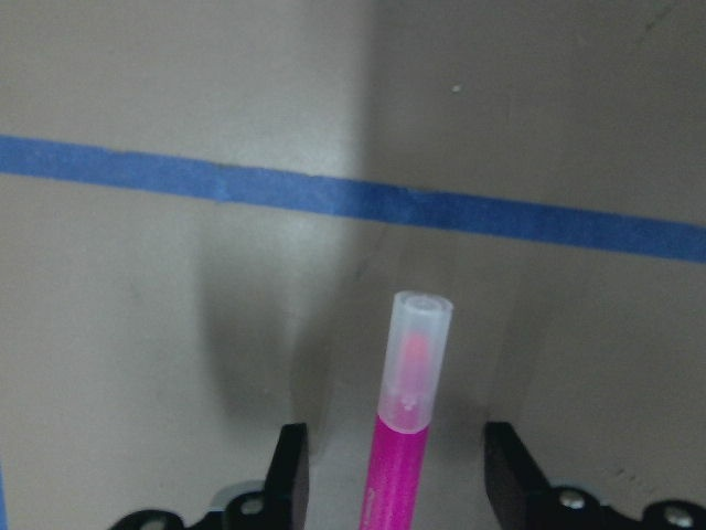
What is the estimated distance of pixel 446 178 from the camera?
0.432 feet

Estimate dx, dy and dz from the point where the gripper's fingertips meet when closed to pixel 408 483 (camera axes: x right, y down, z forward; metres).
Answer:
(0.003, 0.005, -0.013)

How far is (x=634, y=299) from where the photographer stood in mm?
140

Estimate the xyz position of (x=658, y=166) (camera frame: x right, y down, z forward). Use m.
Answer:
(0.077, -0.026, 0.130)

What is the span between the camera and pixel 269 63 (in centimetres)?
12.4

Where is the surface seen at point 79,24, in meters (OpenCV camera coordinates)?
(-0.067, -0.058, 0.123)

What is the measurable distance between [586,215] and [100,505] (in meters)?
0.17

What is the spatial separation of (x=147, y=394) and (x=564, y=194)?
131 mm

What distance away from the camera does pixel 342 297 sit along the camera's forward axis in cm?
14.2

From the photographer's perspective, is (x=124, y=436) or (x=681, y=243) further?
(x=124, y=436)

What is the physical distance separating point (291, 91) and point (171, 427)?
10.5cm

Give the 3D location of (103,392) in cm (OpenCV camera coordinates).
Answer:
(-7.6, 3.8, 15.3)

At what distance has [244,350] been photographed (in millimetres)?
148

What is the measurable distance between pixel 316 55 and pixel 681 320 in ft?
0.40

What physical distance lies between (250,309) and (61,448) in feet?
0.26

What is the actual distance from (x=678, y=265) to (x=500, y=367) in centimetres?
5.5

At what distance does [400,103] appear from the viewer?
12.6 cm

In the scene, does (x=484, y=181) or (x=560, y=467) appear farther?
(x=560, y=467)

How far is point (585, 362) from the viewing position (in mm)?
146

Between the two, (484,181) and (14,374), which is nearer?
(484,181)

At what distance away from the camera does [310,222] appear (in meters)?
0.14

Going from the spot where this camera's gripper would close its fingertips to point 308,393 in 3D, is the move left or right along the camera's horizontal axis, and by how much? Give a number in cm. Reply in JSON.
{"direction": "left", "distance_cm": 2.7}

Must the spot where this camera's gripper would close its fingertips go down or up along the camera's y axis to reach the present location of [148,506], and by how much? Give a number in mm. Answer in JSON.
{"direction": "down", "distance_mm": 20}

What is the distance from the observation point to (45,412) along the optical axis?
0.511ft

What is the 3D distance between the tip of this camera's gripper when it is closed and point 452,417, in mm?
22
